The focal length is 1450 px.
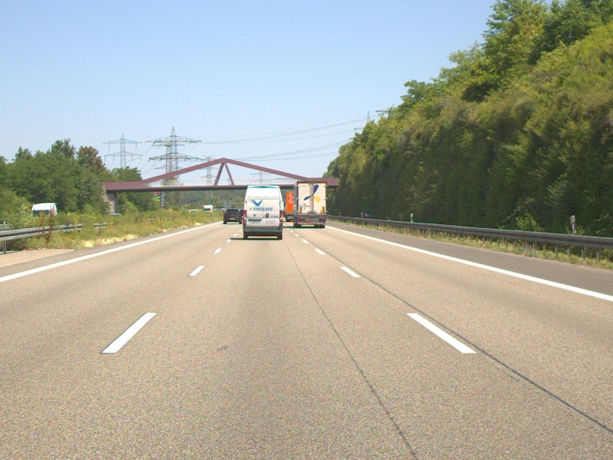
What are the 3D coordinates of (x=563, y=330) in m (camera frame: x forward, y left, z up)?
(18.57, -3.26, -1.27)

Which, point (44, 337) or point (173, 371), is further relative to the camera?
point (44, 337)

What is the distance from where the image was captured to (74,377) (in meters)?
13.1

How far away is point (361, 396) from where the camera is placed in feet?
38.6

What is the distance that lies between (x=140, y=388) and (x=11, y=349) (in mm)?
3624

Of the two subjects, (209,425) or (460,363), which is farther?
(460,363)

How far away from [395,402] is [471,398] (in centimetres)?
72

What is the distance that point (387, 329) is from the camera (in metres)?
18.6

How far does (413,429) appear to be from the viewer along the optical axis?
10.1 m

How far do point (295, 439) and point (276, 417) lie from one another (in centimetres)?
102

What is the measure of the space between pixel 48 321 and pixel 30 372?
599cm

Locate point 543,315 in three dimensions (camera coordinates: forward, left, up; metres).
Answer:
(21.35, -3.46, -1.24)

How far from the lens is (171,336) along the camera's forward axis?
17.4 meters

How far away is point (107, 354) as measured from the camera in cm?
1530

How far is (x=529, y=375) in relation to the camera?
13.6 m

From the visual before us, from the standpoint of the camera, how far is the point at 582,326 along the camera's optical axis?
19.4 m

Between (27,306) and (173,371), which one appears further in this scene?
(27,306)

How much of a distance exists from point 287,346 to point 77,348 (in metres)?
2.33

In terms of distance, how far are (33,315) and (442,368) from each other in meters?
8.09

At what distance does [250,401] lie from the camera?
454 inches

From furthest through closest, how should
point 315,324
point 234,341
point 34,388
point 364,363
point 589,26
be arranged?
1. point 589,26
2. point 315,324
3. point 234,341
4. point 364,363
5. point 34,388

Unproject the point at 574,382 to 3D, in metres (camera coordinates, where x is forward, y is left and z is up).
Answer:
(13.08, -2.40, -1.36)

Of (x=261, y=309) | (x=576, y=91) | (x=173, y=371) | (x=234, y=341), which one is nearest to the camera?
(x=173, y=371)
